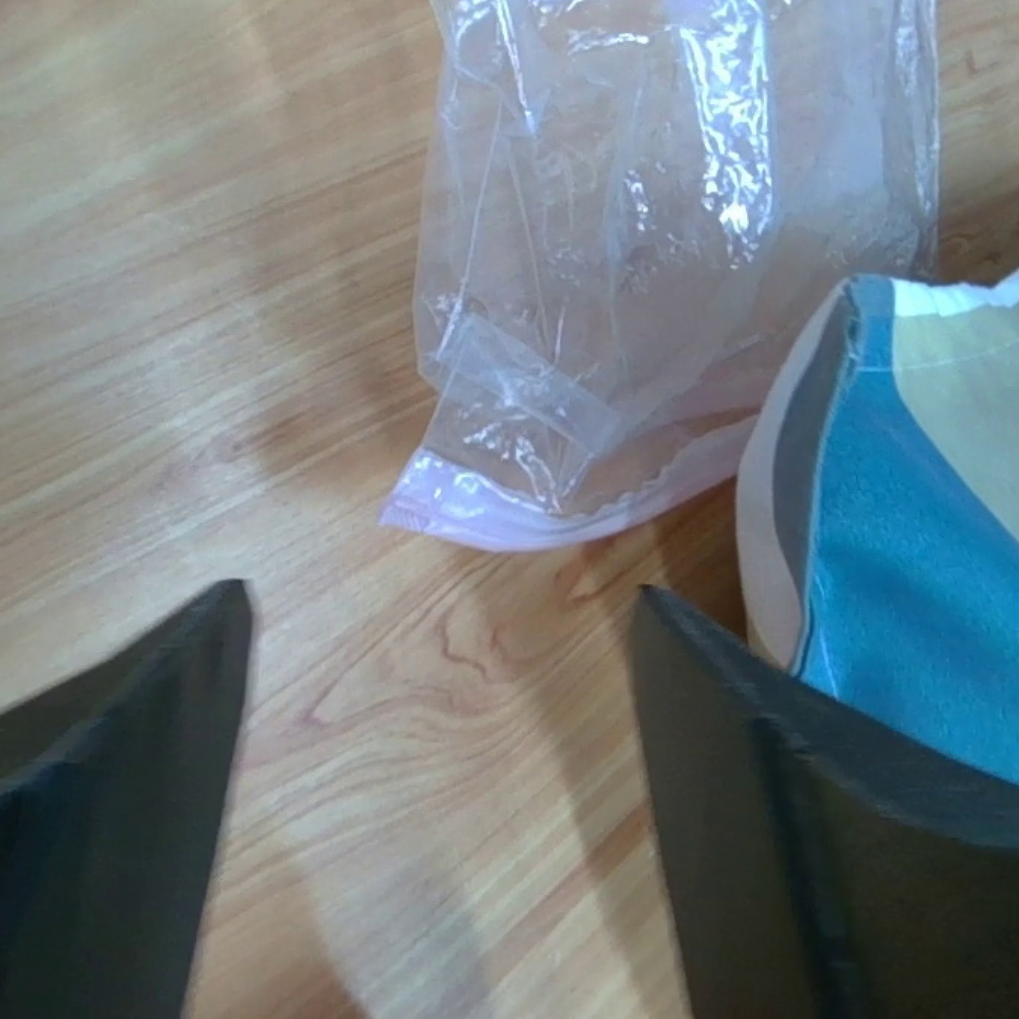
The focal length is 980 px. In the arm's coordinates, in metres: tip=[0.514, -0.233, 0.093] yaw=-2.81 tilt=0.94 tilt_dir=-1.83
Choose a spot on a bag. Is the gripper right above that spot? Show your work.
Bag: at (683, 156)
Spot straight below the gripper: (230, 532)
Error right in the picture ≈ 0.136 m
Error up in the picture ≈ 0.093 m
Picture right, in the arm's axes = (cos(yaw), sin(yaw)) = (cos(-2.81), sin(-2.81)) = (-0.946, -0.326)
Picture up, in the arm's axes = (-sin(yaw), cos(yaw)) = (0.326, -0.946)
Move = error right * picture right + error up * picture up = 0.136 * (-0.946, -0.326) + 0.093 * (0.326, -0.946) = (-0.098, -0.132) m
Goal = tip + move = (0.514, -0.233) + (-0.098, -0.132) = (0.416, -0.365) m
Distance to move = sqrt((-0.098)^2 + (-0.132)^2) = 0.164 m
Lined up (within 0.02 m)? 0.164 >= 0.02, so no
